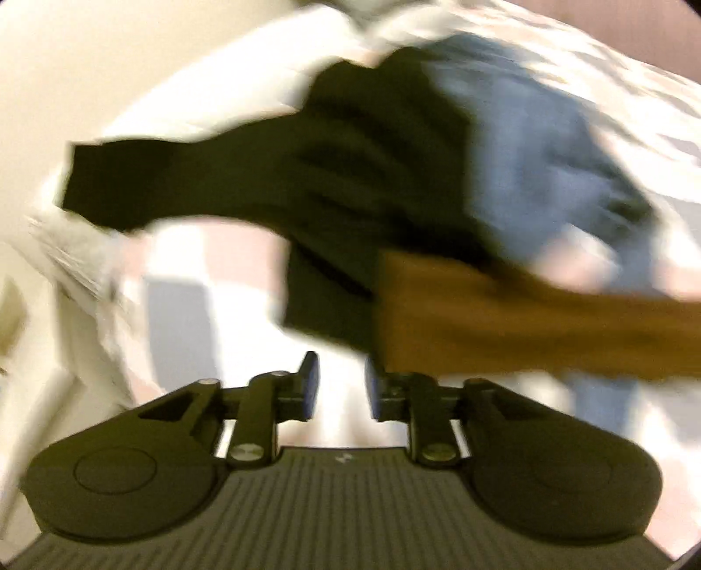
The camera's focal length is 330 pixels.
Is point column 322, row 461 nearer to the point the photo was taken from than the crumpled black garment at column 263, row 176? Write 'NOT_FOUND' for anything that's not in the picture. Yes.
what depth is the quilt at column 184, row 307 at
Measure in m. Tell me briefly. Write 'NOT_FOUND' for anything that's not in the picture. 0.295 m.
